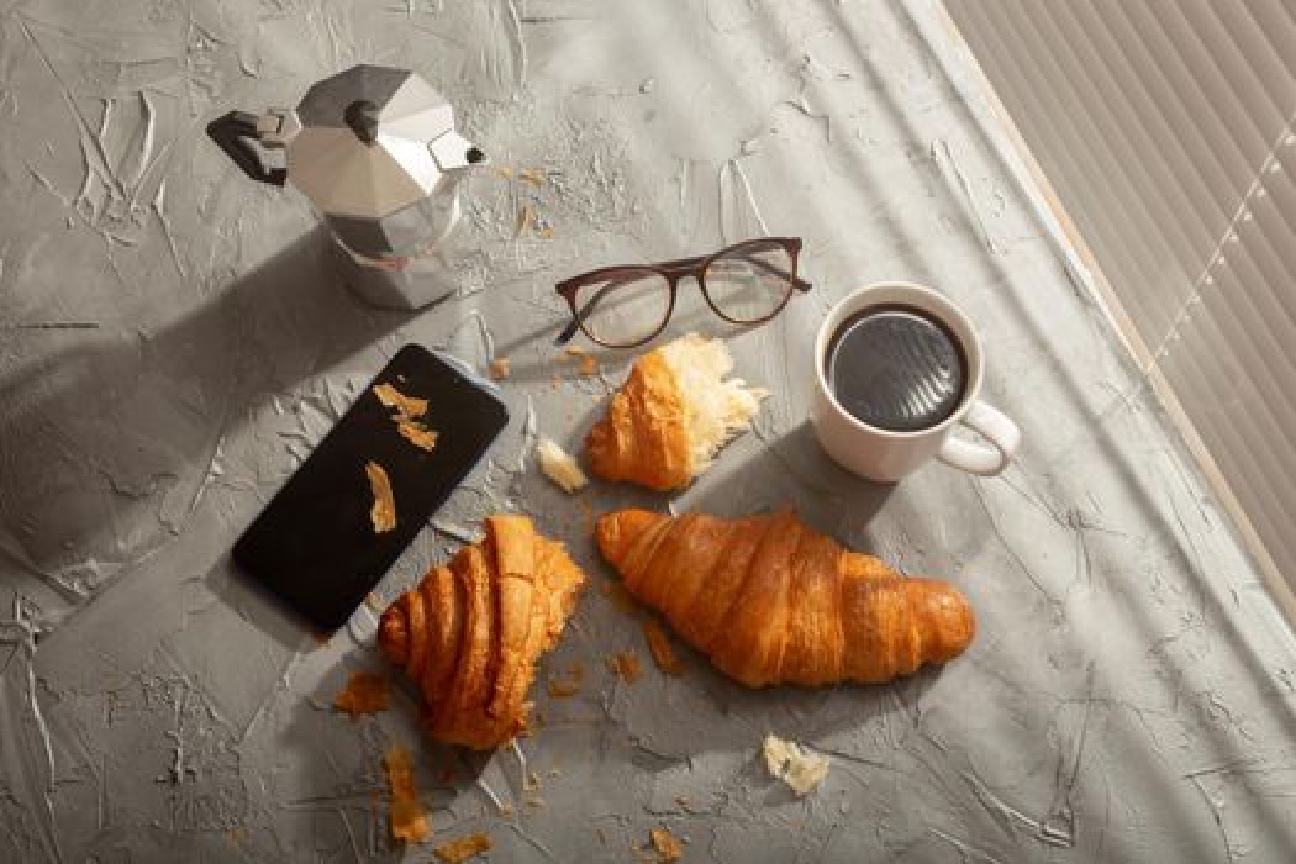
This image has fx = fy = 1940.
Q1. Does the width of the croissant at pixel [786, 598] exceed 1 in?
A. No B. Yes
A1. B.

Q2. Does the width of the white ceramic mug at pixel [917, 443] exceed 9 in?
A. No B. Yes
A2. A.

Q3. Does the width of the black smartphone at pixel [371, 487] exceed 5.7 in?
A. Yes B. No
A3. B.

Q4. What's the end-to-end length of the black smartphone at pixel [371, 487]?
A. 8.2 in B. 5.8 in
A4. B.

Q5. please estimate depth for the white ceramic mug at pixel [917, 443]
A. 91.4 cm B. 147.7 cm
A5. A.

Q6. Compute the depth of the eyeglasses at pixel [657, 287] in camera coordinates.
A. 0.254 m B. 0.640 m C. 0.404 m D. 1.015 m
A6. D.

